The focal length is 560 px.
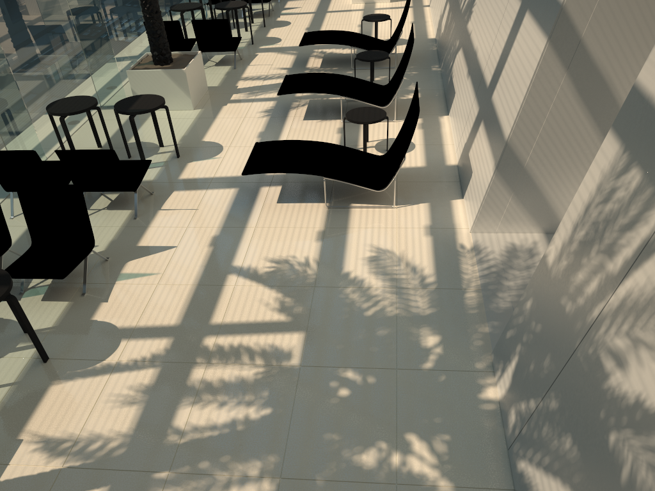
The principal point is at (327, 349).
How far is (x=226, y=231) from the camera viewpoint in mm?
6482

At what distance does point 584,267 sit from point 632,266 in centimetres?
52

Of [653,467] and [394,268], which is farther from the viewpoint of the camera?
[394,268]

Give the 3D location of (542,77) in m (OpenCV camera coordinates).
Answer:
(1.95, -2.46, 5.05)

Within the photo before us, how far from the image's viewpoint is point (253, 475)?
13.1 feet

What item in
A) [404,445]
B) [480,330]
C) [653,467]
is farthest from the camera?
[480,330]

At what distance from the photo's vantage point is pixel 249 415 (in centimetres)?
441

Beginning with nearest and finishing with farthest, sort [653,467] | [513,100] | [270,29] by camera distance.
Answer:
[653,467] < [513,100] < [270,29]

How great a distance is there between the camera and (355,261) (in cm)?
590

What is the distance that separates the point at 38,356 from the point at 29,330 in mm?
400

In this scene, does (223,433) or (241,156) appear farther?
(241,156)

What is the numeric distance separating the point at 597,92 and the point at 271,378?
394 centimetres

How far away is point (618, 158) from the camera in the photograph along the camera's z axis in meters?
3.25

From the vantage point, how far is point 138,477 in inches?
159

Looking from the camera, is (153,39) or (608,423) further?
(153,39)

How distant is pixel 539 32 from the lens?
5093 millimetres

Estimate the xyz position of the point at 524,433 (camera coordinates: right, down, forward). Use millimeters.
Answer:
(1348, 580, 3822)

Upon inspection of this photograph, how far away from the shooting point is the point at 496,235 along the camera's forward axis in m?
6.14

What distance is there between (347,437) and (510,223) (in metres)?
3.33

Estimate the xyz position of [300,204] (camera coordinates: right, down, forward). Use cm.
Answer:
(-33, -179, 687)

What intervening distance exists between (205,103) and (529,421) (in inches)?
326

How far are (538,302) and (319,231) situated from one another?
306 centimetres

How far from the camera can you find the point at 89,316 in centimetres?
544
